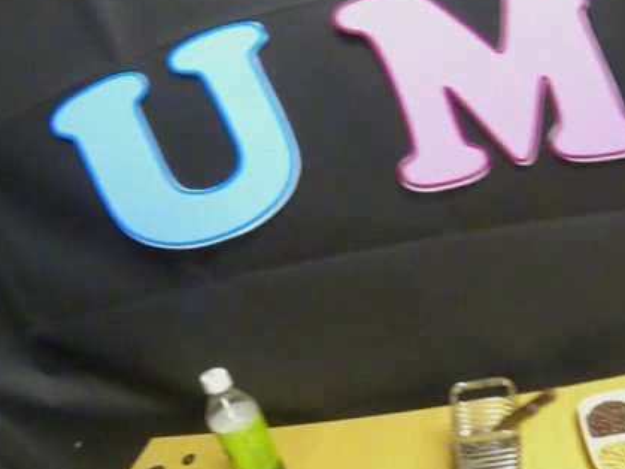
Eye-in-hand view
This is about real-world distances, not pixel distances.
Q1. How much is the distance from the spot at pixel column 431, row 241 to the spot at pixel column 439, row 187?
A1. Approx. 8.1 cm

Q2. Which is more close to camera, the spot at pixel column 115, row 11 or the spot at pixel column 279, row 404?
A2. The spot at pixel column 115, row 11

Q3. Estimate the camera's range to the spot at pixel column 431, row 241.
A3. Approx. 62.7 cm

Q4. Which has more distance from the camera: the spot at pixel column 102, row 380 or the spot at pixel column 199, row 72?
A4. The spot at pixel column 102, row 380

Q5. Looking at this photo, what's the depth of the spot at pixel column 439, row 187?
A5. Approx. 60.9 cm

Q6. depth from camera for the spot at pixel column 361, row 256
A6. Approx. 64.7 cm

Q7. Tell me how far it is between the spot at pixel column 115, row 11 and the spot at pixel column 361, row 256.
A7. Approx. 53.6 cm

